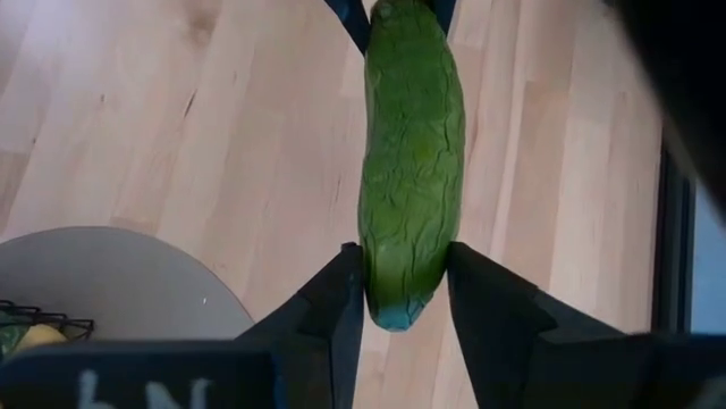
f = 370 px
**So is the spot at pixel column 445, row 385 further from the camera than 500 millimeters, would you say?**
No

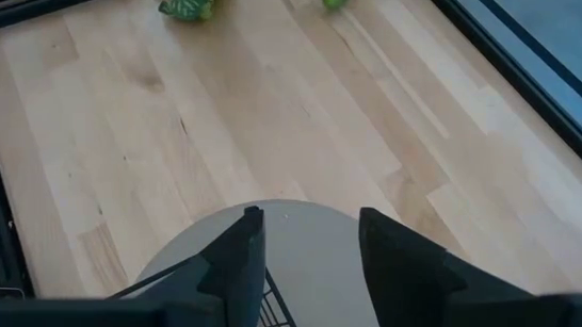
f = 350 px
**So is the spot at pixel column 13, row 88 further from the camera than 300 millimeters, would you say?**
Yes

